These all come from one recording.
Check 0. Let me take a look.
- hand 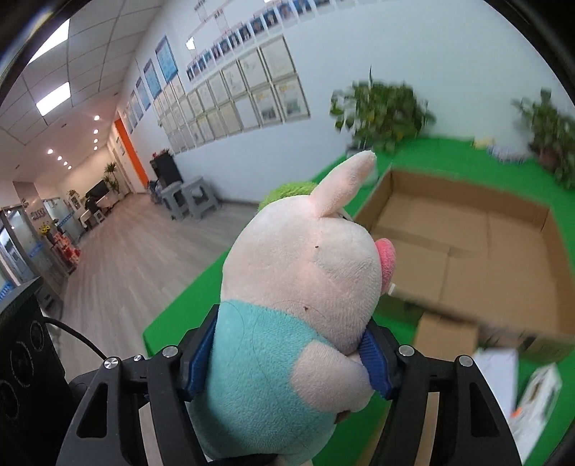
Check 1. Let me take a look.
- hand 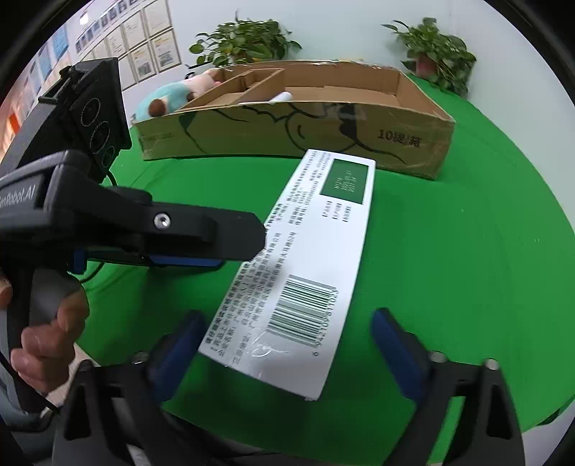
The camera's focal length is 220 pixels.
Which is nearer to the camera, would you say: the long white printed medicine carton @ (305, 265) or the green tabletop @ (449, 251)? long white printed medicine carton
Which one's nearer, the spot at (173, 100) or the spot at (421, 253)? spot at (421, 253)
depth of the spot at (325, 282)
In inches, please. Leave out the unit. 5
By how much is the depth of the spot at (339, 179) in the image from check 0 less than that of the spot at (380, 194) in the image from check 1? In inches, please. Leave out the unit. 3
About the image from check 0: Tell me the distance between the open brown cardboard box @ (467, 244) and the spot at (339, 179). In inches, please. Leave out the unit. 18
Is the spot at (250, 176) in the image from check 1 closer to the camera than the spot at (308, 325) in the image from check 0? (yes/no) no
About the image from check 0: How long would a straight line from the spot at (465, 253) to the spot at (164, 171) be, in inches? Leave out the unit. 184
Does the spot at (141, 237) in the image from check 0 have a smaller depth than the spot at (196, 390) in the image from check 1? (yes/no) no
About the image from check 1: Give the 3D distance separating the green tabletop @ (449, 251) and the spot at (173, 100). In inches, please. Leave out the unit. 14
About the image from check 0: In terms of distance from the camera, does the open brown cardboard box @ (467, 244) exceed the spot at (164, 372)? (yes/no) yes
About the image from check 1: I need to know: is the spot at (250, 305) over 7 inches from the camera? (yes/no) no
